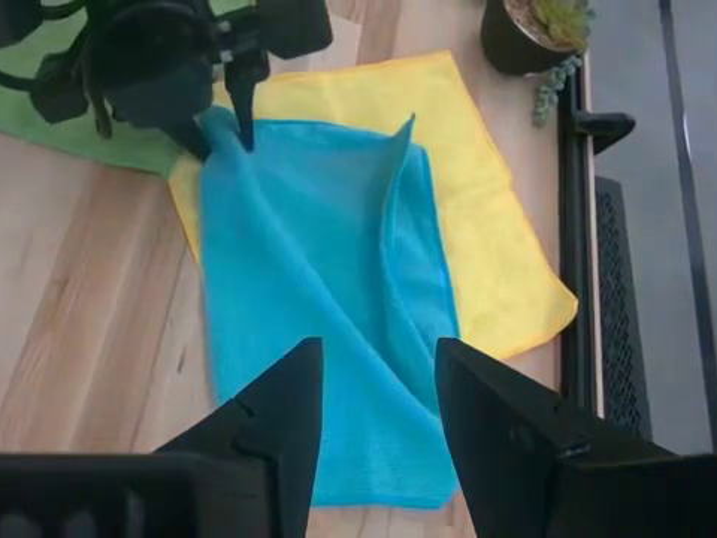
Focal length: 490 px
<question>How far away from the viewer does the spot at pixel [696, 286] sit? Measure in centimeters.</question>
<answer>About 181.4 centimeters from the camera.</answer>
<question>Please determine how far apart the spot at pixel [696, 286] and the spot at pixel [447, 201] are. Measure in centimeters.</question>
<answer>~179.9 centimeters</answer>
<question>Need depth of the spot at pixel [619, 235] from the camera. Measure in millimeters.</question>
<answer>That's 888 millimeters.</answer>
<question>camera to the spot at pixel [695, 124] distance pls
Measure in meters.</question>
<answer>Depth: 2.115 meters.</answer>
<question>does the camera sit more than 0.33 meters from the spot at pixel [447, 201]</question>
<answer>yep</answer>
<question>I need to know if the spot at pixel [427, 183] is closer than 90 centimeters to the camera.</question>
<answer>yep</answer>
